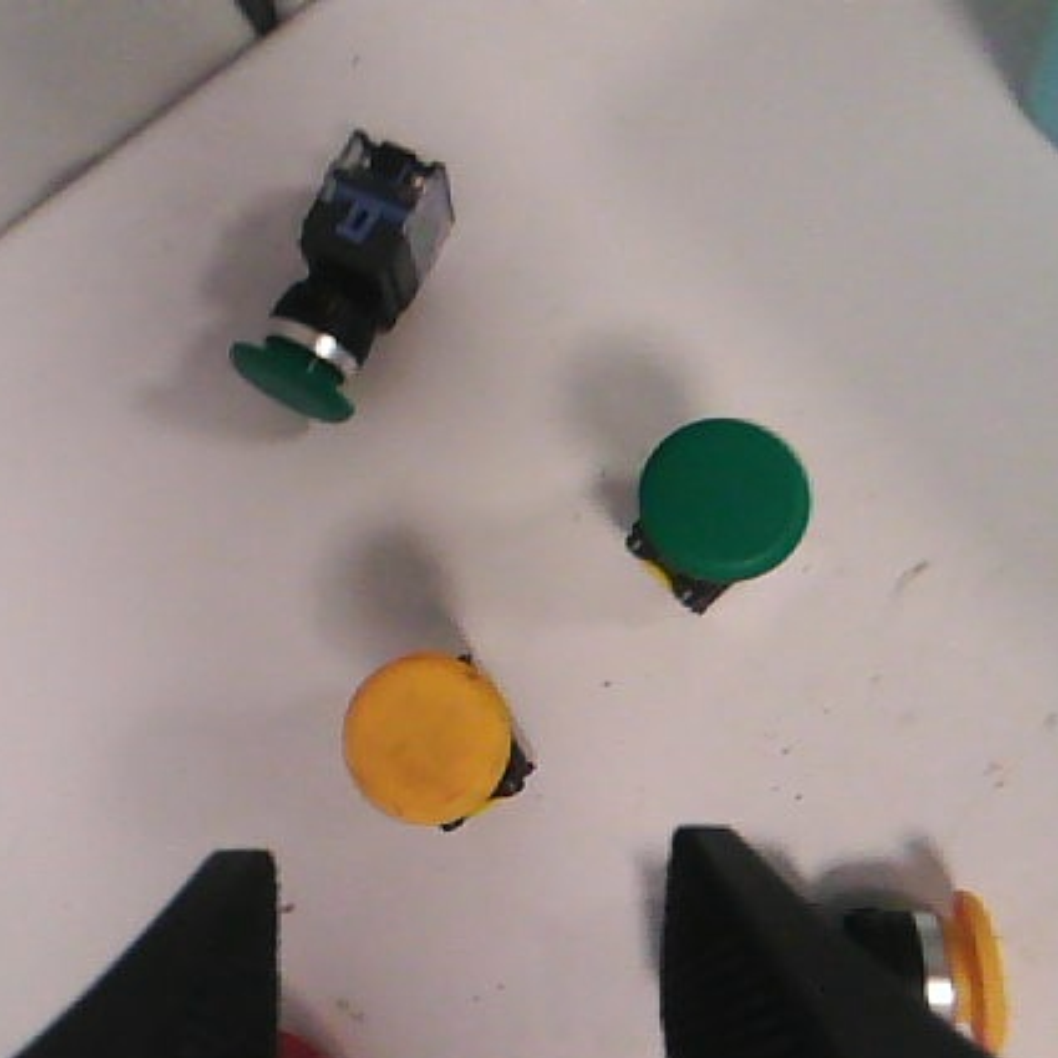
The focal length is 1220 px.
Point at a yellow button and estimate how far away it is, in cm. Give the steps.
Pixel: (424, 720)
Endpoints: (400, 819), (454, 658)
Size in the image = sqrt((454 - 400)**2 + (819 - 658)**2) = 170 px
True size ~ 3.7 cm
Depth = focal length * true size / size in the image = 1220 * 3.7 / 170 = 26.6 cm
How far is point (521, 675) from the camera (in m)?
0.35
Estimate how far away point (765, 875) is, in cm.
10.0
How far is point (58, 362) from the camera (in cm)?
37.9
